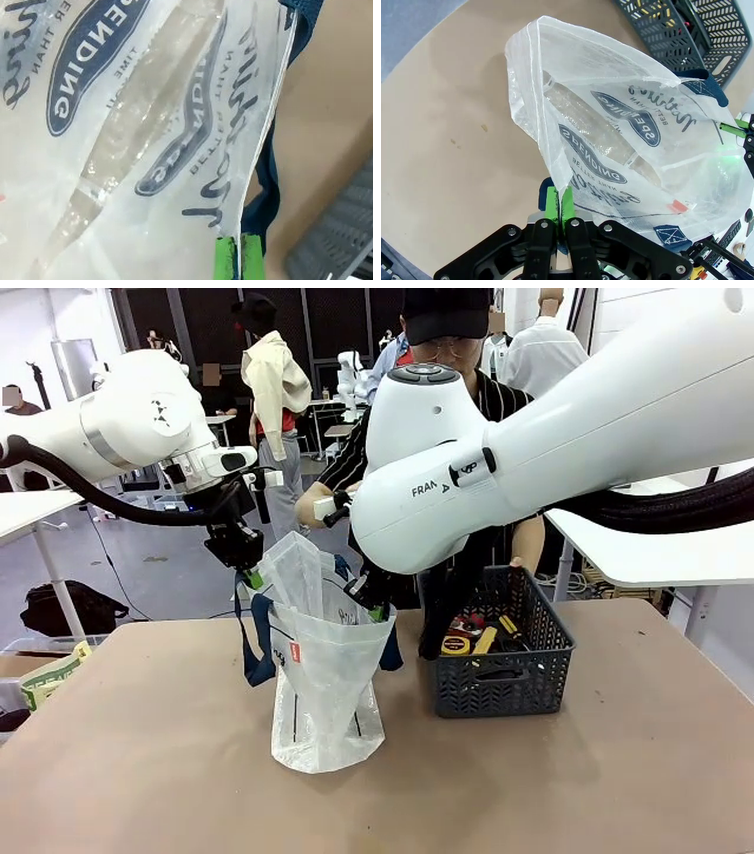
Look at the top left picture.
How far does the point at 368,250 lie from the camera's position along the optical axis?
232 mm

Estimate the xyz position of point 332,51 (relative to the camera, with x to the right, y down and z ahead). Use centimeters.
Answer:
(14.1, -8.8, 34.8)

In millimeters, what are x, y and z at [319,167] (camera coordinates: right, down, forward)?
(127, 25, 348)

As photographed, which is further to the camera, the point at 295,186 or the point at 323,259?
the point at 295,186

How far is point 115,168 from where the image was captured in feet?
1.095

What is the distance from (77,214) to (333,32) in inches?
11.83

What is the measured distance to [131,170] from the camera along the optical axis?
1.087 feet

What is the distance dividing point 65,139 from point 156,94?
0.090 meters

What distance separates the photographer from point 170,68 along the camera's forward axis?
1.083 ft

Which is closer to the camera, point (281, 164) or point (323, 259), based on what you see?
point (323, 259)

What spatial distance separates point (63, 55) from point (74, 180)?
4.46 inches

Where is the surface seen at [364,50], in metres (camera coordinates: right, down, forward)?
(0.177, -0.092, 0.348)

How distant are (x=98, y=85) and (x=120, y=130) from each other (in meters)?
0.044

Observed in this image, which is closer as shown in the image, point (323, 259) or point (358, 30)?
point (323, 259)

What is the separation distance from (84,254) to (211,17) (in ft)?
0.790

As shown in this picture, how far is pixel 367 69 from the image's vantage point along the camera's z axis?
34.8cm

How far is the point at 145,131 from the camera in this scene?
33.2 cm

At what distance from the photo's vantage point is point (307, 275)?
0.936 feet

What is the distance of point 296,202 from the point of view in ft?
1.143

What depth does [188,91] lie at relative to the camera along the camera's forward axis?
32.5 centimetres

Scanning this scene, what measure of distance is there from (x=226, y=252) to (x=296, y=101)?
9.77 inches
